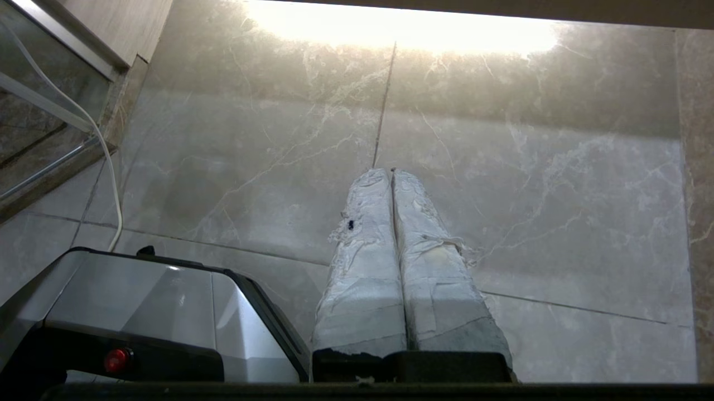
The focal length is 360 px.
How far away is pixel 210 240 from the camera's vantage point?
0.709 m

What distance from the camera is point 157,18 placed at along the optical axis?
2.770 ft

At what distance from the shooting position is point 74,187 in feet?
2.533

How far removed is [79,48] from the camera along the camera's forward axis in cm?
70.6

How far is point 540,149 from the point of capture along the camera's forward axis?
0.696m

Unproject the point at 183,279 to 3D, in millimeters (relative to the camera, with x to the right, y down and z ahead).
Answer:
(-214, 94, 439)

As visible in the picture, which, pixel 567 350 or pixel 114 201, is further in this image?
pixel 114 201

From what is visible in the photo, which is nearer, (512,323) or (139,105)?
(512,323)

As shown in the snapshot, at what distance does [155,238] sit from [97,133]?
0.861 feet

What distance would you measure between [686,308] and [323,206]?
0.644 metres

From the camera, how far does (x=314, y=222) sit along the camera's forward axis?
0.699 meters

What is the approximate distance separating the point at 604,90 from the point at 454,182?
0.363 metres

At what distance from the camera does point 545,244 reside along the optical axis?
644mm

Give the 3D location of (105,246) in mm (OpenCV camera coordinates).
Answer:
(-517, 90, 730)

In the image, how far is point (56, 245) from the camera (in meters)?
0.737

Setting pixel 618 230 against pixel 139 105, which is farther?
pixel 139 105

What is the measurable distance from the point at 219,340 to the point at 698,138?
84.4 centimetres

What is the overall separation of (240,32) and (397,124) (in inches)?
17.55

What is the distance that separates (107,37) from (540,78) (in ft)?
2.917

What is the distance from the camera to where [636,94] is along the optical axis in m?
0.712

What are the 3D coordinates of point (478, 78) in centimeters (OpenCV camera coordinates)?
(24.9, -26.0, 75.5)
